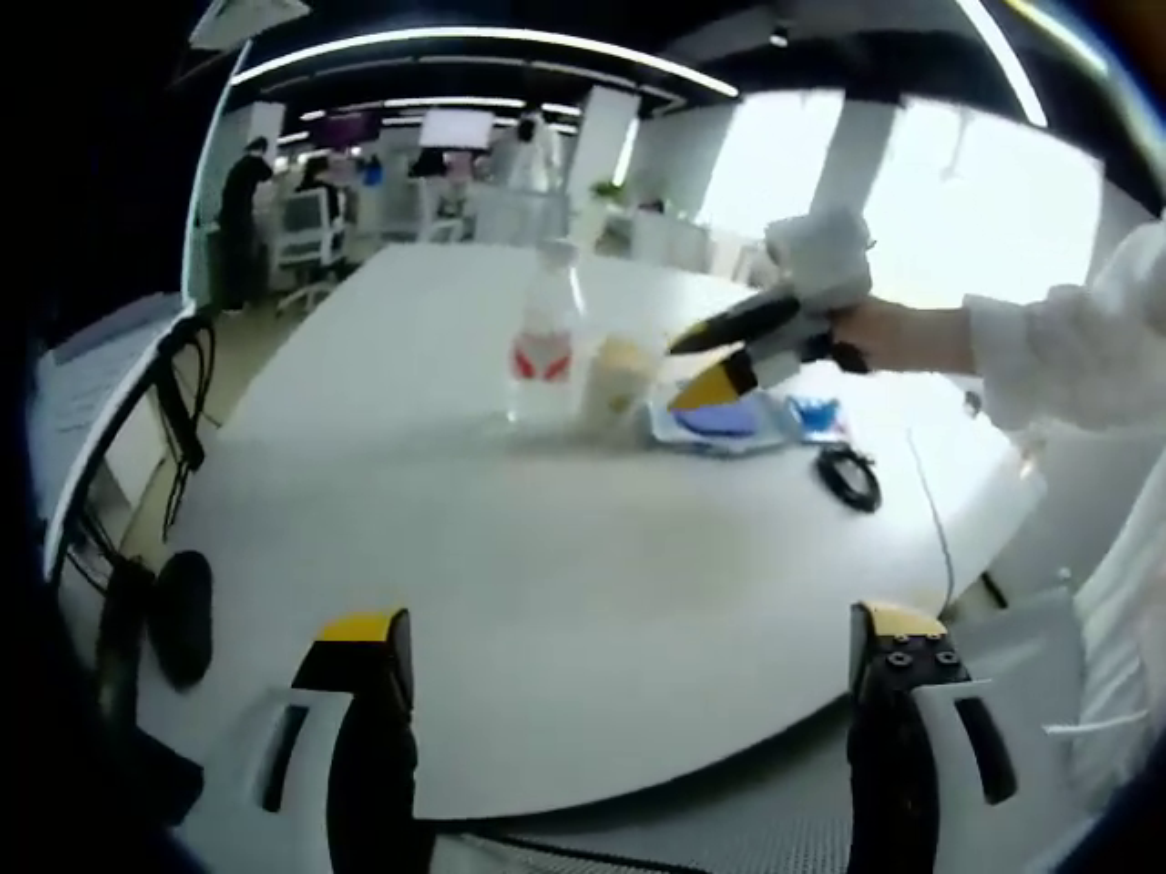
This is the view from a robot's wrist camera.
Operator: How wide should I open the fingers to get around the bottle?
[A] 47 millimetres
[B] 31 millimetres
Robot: A
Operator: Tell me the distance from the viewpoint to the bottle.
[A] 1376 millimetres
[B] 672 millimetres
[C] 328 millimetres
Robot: C
